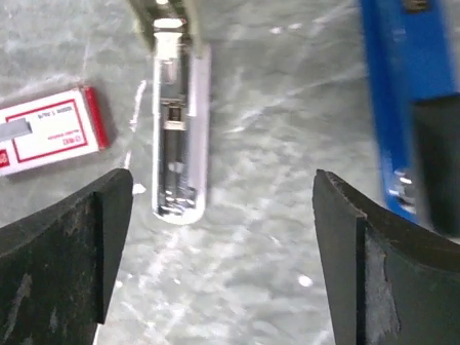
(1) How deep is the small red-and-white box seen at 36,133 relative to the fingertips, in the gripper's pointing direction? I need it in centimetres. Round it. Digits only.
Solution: 7
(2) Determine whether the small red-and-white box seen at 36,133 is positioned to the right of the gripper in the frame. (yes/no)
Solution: No.
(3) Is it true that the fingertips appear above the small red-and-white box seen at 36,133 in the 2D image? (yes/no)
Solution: No.
